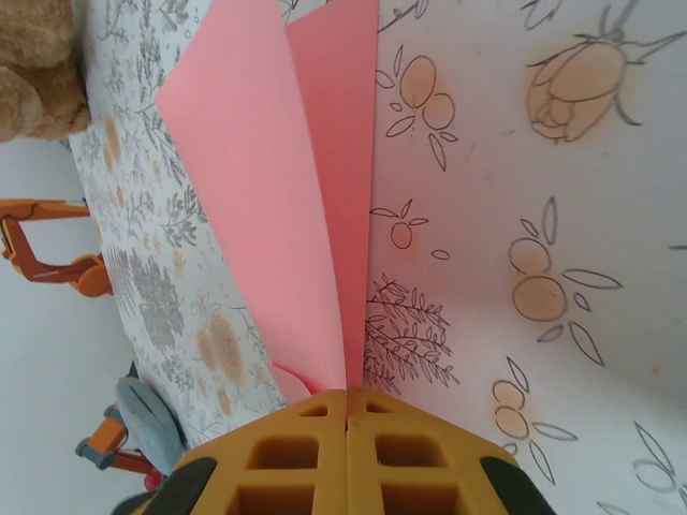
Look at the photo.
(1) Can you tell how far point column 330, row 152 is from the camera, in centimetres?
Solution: about 13.2 centimetres
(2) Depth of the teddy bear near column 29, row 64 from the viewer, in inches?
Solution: about 13.0 inches
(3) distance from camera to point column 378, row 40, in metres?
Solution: about 0.114 metres
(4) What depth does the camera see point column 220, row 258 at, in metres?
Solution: about 0.238 metres
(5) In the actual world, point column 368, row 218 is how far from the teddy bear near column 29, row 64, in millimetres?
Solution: about 353 millimetres
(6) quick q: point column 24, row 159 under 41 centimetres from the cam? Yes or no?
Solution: no
